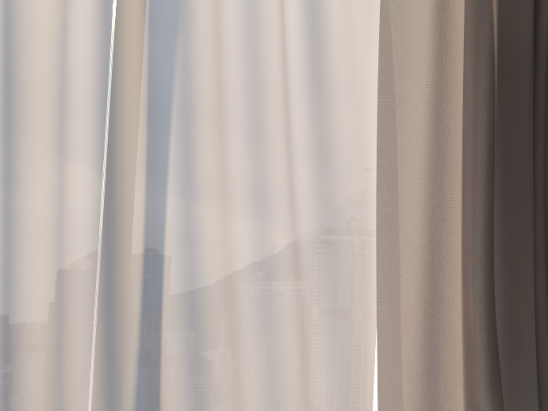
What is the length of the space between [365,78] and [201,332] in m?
0.78

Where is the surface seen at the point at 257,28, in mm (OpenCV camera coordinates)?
(-37, -432, 1748)

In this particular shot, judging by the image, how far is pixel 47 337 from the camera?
154 centimetres

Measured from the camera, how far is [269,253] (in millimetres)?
1734

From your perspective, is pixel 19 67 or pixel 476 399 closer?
pixel 19 67

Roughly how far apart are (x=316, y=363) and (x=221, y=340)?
279 millimetres

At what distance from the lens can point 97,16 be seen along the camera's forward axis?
168 centimetres

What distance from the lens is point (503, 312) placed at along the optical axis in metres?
1.87

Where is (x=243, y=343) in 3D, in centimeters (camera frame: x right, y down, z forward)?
(-7, 34, 173)

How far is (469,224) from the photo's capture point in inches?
73.5

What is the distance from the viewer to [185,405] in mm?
1704

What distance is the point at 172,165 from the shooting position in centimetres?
172

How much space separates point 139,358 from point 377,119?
0.83 m

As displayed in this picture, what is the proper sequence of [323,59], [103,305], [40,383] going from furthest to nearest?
[323,59] → [103,305] → [40,383]

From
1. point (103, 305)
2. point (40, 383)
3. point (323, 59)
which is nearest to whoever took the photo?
point (40, 383)

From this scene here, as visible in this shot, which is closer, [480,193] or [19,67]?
[19,67]

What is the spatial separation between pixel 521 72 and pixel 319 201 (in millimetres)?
700

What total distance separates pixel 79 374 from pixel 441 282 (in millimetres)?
897

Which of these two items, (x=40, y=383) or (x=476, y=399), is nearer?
(x=40, y=383)

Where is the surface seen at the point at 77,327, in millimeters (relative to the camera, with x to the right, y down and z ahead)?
(-432, 273, 1651)

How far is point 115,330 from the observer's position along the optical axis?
1.60 m

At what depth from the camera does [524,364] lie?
183 centimetres

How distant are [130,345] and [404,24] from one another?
41.6 inches
